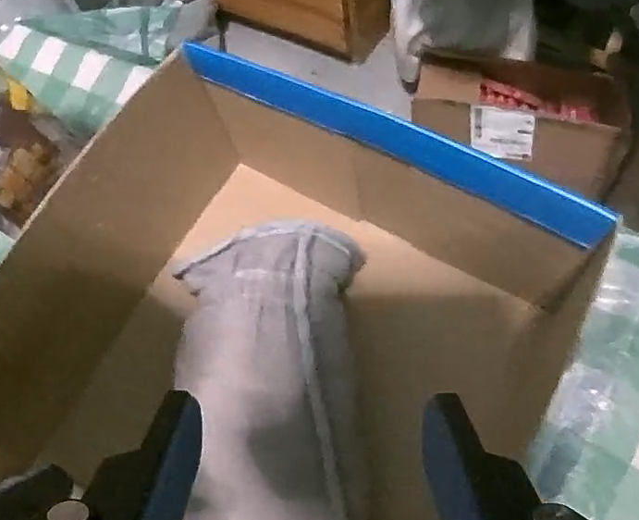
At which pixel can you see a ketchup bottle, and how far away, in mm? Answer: No ketchup bottle in this image.
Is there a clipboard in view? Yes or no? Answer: No.
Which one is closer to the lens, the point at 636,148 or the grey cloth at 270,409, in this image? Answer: The grey cloth at 270,409.
